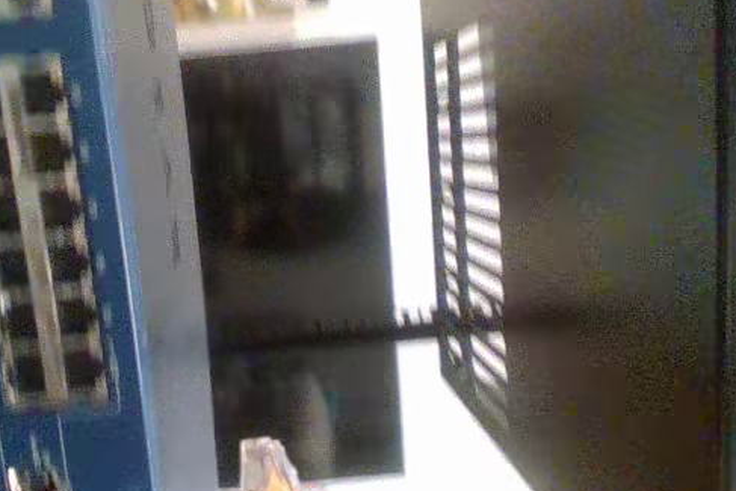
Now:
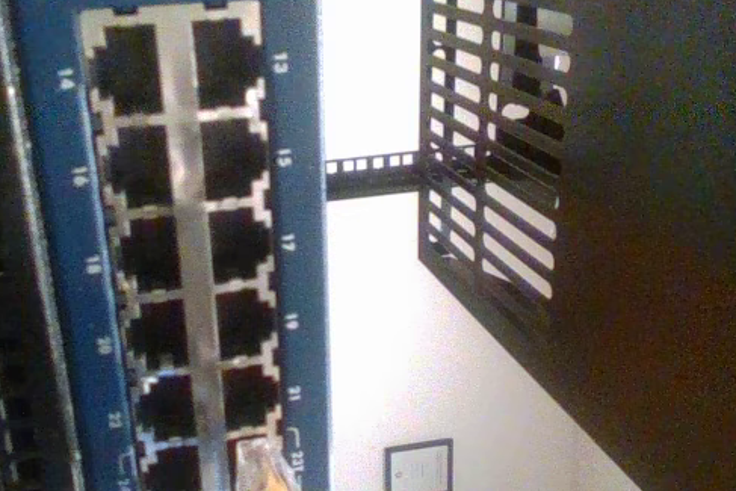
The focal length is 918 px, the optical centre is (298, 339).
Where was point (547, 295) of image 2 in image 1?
[501, 370]
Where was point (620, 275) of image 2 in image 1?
[529, 332]
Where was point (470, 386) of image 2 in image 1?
out of view
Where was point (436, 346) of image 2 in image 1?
out of view
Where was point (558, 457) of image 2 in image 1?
out of view
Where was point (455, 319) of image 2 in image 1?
out of view
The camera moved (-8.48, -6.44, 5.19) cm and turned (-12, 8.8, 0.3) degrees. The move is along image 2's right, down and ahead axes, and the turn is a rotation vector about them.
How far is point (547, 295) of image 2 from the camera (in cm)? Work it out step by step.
Match in image 1: (501, 370)
Lens distortion: small
Corrected for the turn = (501, 370) rotated by (12, -8.8, -0.3) degrees = (358, 176)
Shift in x = 358 - 547 = -189 px
Pixels from centre = 358 - 298 = 60 px
Depth = (focal length * move right - pixels from centre * move ahead) / shift = (918 * (-8.48) - 60 * 5.19) / (-189) = (-7784.64 - 311.4) / (-189) = -8096.04 / (-189) = 42.8 cm
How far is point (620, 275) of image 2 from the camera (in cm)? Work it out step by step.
Match in image 1: (529, 332)
Lens distortion: small
Corrected for the turn = (529, 332) rotated by (12, -8.8, -0.3) degrees = (386, 138)
Shift in x = 386 - 620 = -234 px
Pixels from centre = 386 - 298 = 88 px
Depth = (focal length * move right - pixels from centre * move ahead) / shift = (918 * (-8.48) - 88 * 5.19) / (-234) = (-7784.64 - 456.72) / (-234) = -8241.36 / (-234) = 35.2 cm
